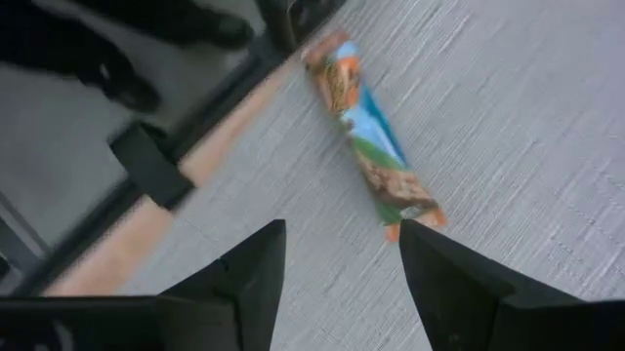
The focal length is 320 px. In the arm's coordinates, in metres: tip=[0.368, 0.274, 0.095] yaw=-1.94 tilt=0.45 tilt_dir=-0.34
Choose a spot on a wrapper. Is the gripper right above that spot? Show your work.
Wrapper: pixel (404, 201)
Spot straight below the gripper: (331, 218)
Error right in the image ≈ 0.046 m
Error up in the image ≈ 0.012 m
Image right, in the arm's axes = (cos(yaw), sin(yaw)) = (cos(-1.94), sin(-1.94)) = (-0.361, -0.933)
Image up, in the arm's axes = (-sin(yaw), cos(yaw)) = (0.933, -0.361)
Move = error right × image right + error up × image up = 0.046 × (-0.361, -0.933) + 0.012 × (0.933, -0.361) = (-0.005, -0.047) m
New position = tip + move = (0.368, 0.274) + (-0.005, -0.047) = (0.363, 0.227) m
Distance to move = √((-0.005)² + (-0.047)²) = 0.047 m
Lined up (within 0.02 m)? 0.047 ≥ 0.02, so no
